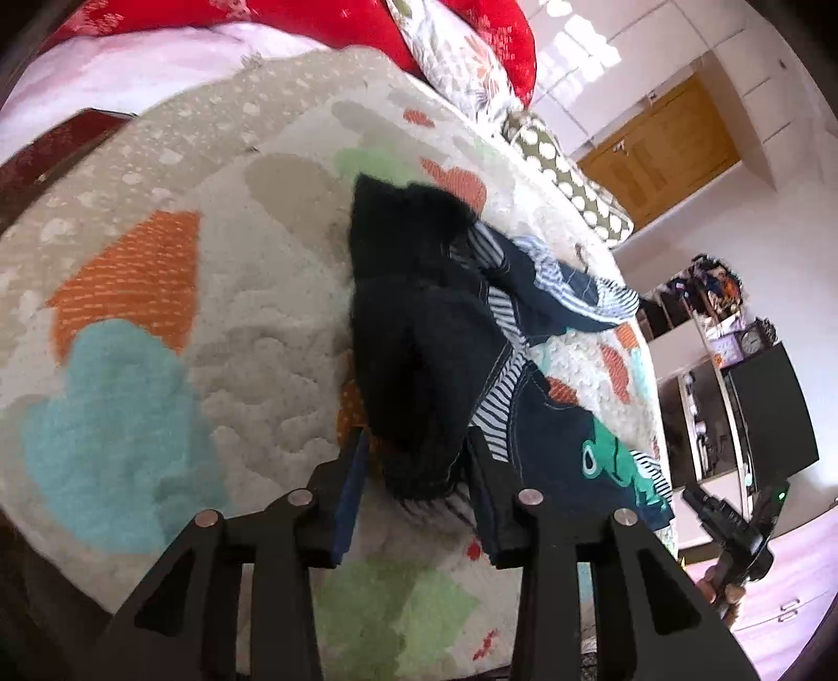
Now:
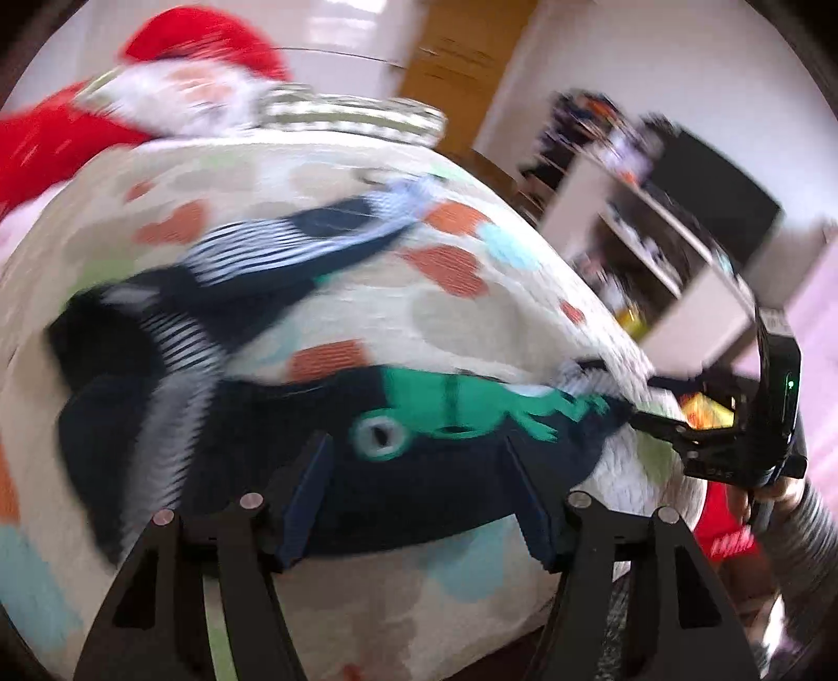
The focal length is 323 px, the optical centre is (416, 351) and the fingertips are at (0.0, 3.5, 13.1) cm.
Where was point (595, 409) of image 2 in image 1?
[661, 505]
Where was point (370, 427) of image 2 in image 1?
[586, 451]
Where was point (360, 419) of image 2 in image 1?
[584, 443]
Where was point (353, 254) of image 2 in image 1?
[586, 324]
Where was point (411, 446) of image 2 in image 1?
[598, 475]
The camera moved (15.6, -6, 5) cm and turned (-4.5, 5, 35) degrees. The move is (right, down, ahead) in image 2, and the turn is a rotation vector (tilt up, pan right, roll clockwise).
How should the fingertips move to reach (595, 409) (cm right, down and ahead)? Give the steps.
Match in image 1: (661, 505)
Lens distortion: too large to triangulate
Depth: about 21.1 cm
Right of the camera: about 13.4 cm
Down from the camera: about 4.3 cm
From the fingertips = (right, down, depth) - fingertips = (13.4, 4.3, 21.1) - (0.0, 3.5, 13.1) = (13.4, 0.8, 8.0) cm
Would closing now pinch that exact spot? no
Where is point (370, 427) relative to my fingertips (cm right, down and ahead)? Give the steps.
Match in image 1: (586, 451)
Lens distortion: too large to triangulate
Depth: about 17.1 cm
Right of the camera = (x - centre x) * depth / focal length = (370 - 416) * 17.1 / 323 = -2.4 cm
Down from the camera = (y - centre y) * depth / focal length = (427 - 351) * 17.1 / 323 = 4.0 cm
From the fingertips = (right, down, depth) - fingertips = (-2.4, 4.0, 17.1) - (0.0, 3.5, 13.1) = (-2.4, 0.5, 4.0) cm
Would closing now pinch that exact spot? no
